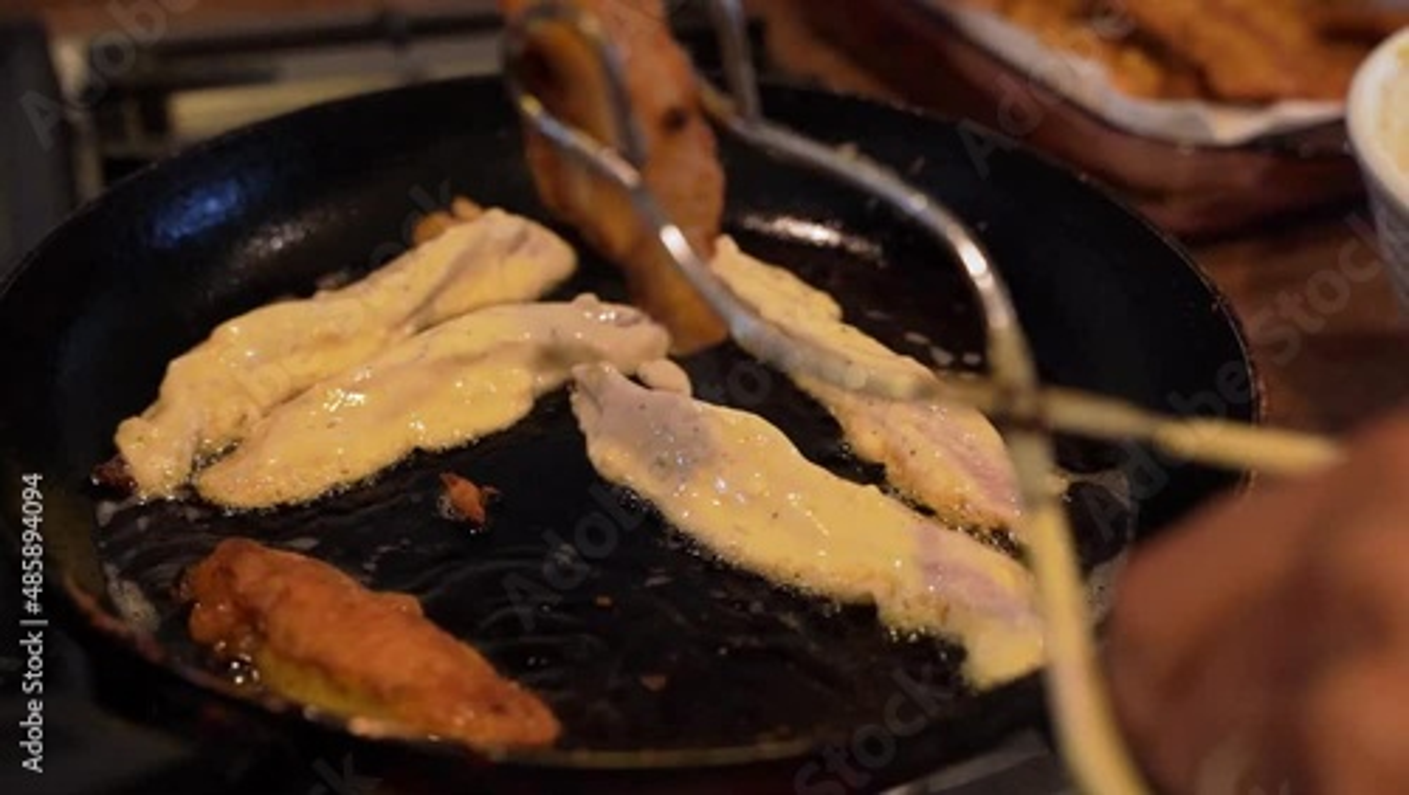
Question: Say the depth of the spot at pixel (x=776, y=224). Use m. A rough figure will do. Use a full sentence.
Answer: The distance from the camera to the spot at pixel (x=776, y=224) comes out to 0.76m.

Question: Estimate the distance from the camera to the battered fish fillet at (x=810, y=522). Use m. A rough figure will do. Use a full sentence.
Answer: The depth at the battered fish fillet at (x=810, y=522) is 0.64m.

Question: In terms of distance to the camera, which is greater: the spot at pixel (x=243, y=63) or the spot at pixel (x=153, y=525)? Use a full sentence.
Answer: Of the spot at pixel (x=243, y=63) and the spot at pixel (x=153, y=525), the one with the larger depth is the spot at pixel (x=243, y=63).

